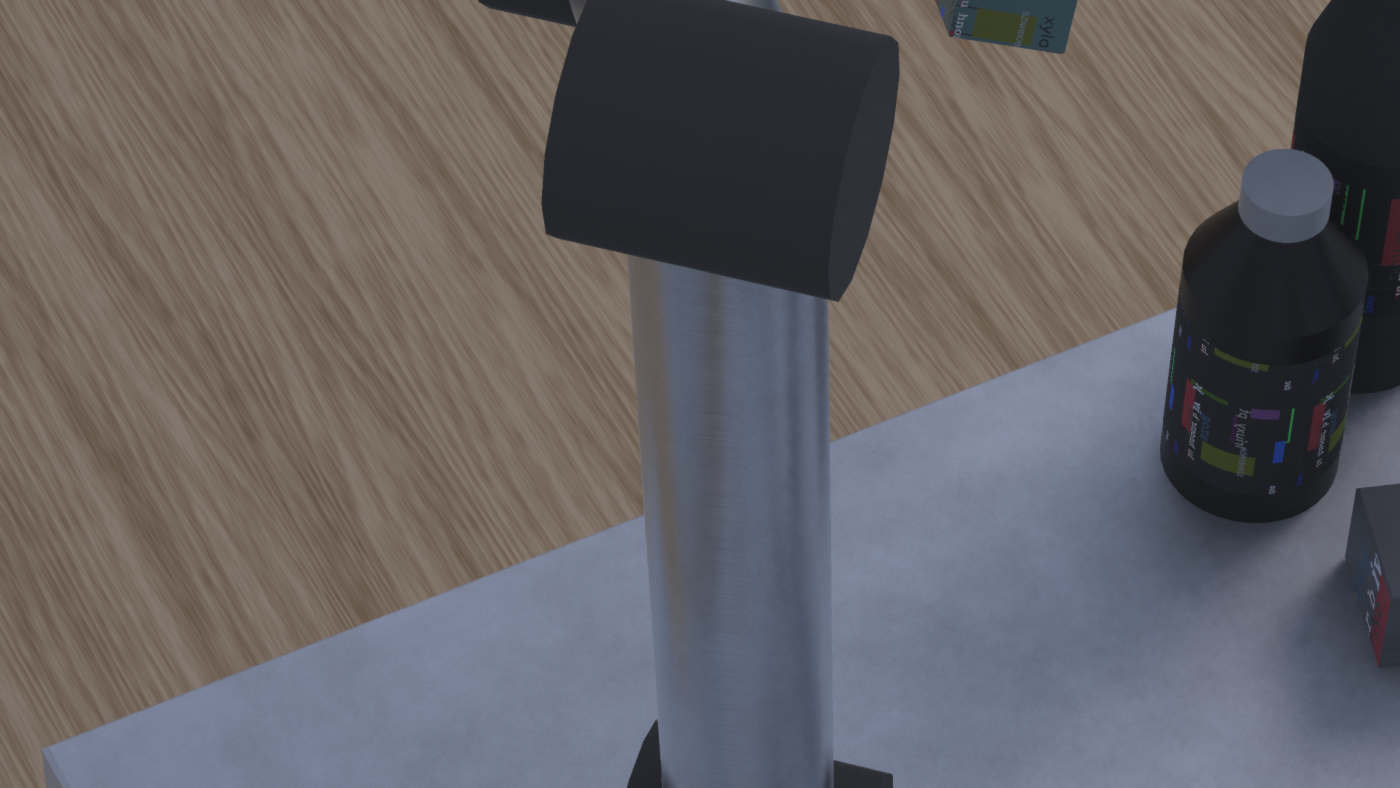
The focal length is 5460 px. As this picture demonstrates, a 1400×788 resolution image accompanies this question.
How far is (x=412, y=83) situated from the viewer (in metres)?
3.120

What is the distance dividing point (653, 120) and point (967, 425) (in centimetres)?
61.1

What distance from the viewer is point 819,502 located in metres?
1.446

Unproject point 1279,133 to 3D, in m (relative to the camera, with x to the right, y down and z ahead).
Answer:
(0.330, -0.148, 3.104)

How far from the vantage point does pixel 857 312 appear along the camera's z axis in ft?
9.877

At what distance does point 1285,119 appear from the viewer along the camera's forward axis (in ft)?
10.208

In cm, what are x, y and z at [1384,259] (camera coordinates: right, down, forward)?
(23.2, -4.6, 185.1)

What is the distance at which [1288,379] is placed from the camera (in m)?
1.808

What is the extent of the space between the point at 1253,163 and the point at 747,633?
379mm

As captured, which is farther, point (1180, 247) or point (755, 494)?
point (1180, 247)

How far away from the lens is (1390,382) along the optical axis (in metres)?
1.903

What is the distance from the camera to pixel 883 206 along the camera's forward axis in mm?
3063

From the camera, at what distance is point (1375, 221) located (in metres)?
1.837

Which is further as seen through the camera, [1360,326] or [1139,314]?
[1139,314]

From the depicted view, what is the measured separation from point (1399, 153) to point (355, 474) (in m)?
1.200

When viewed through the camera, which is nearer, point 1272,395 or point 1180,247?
point 1272,395

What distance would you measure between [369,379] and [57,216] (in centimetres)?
21.4

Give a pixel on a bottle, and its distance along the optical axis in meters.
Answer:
[1264, 346], 1.796 meters
